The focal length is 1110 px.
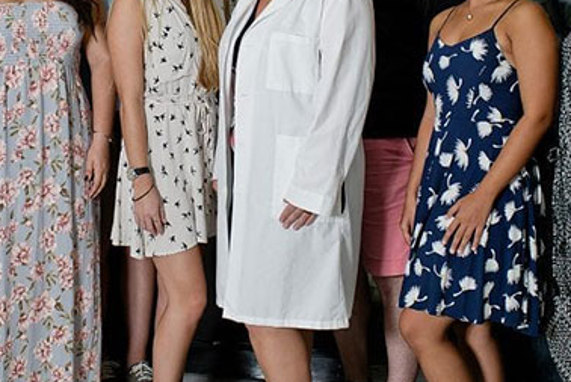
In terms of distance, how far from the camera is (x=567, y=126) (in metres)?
2.48

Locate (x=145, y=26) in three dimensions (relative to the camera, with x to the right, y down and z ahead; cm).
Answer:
(-36, -42, 281)

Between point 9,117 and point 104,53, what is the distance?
12.7 inches

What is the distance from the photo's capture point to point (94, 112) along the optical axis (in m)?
2.97

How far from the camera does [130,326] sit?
3.32m

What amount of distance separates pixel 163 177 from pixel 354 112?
59 cm

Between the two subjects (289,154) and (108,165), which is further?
(108,165)

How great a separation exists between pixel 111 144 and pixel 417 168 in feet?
2.86

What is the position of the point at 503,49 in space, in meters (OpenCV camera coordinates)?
(0.49, -0.32, 2.48)

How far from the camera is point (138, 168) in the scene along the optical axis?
283 centimetres

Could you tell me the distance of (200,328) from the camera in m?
3.57

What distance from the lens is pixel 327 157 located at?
250 cm

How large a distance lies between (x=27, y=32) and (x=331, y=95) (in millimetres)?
831

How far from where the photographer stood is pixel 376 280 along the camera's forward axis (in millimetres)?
3047

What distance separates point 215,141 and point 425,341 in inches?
30.8

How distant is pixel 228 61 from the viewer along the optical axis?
265cm

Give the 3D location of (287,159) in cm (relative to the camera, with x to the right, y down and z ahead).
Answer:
(1, -7, 253)

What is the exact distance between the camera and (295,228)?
255 centimetres

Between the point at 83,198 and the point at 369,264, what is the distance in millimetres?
779

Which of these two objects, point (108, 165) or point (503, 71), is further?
point (108, 165)
